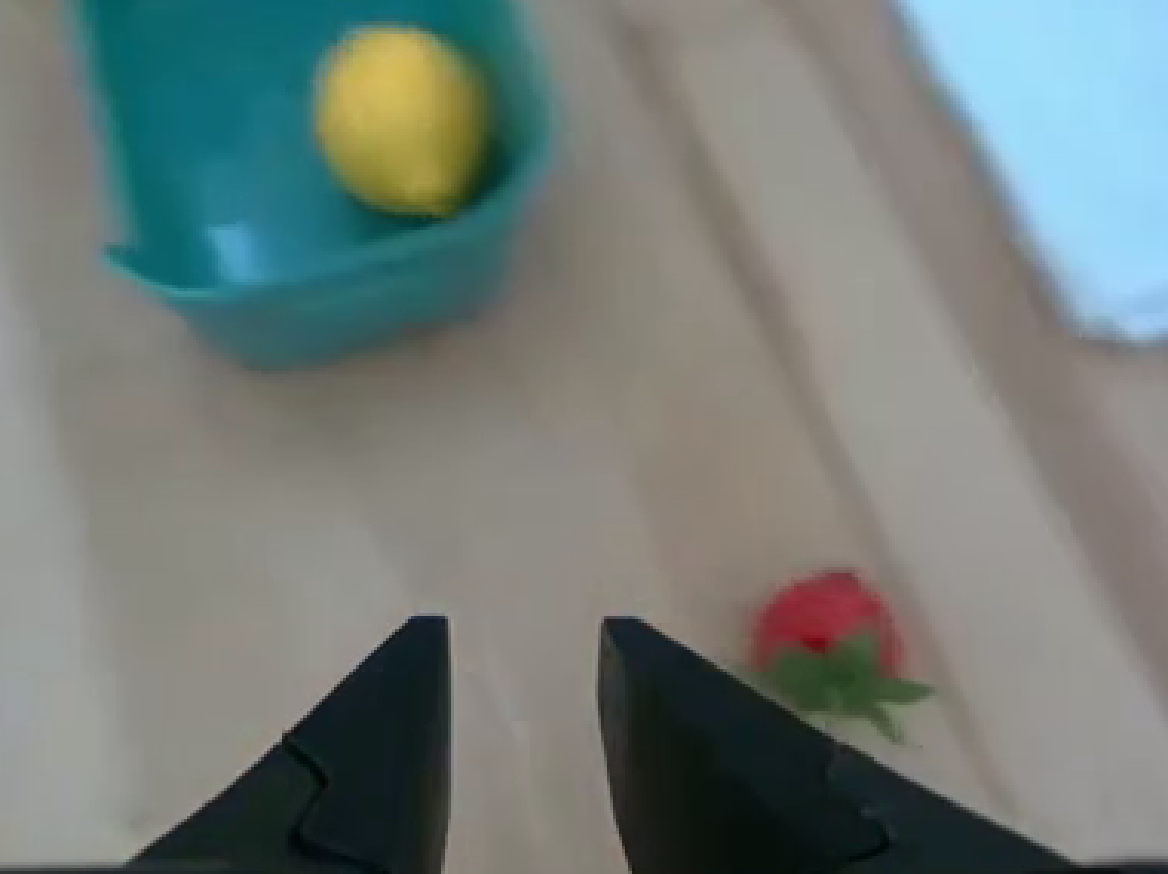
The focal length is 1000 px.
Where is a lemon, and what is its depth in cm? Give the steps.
Position in the image: (393, 115)
Edges: (404, 26), (404, 216)
Size in the image = 216 − 26 = 190 px
Actual size ≈ 4.5 cm
Distance = focal length × actual size / size in the image = 1000 × 4.5 / 190 = 23.7 cm
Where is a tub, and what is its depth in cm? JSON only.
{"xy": [219, 243], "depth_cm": 27.0}
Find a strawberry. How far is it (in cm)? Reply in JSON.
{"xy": [823, 639], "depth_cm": 20.9}
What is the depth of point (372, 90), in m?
0.24
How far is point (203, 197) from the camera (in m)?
0.27
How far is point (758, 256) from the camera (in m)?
0.26
